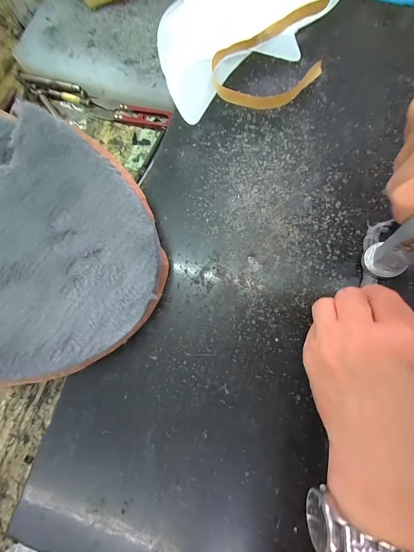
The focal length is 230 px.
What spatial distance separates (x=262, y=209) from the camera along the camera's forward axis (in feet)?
0.71

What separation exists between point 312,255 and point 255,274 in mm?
54

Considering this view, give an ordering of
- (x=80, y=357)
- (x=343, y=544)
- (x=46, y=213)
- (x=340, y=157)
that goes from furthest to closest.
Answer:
(x=340, y=157) > (x=46, y=213) > (x=80, y=357) > (x=343, y=544)

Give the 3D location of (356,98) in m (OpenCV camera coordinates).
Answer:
(0.154, -0.183, 0.235)

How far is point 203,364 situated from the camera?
0.19 meters

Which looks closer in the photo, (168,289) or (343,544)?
(343,544)

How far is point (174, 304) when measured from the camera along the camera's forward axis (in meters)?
0.20

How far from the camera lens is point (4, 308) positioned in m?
0.17

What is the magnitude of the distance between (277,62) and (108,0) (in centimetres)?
21.4

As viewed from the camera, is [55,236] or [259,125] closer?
[55,236]

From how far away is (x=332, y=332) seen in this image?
13.6 cm

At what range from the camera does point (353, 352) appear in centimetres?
12.4

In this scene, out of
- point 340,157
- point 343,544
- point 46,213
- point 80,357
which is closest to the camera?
point 343,544

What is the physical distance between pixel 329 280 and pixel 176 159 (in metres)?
0.19

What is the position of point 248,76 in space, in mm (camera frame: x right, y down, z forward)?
(46, -219, 249)

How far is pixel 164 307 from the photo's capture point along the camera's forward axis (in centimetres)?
20.1

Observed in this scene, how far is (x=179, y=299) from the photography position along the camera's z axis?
202mm

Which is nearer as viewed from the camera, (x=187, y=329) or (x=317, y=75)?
(x=187, y=329)

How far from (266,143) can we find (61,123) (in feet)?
0.61

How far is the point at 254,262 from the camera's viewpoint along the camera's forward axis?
0.674ft

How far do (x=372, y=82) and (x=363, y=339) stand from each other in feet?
0.91

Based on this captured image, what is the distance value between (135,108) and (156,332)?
26.6 cm

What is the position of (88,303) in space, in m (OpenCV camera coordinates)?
(-0.089, 0.021, 0.170)
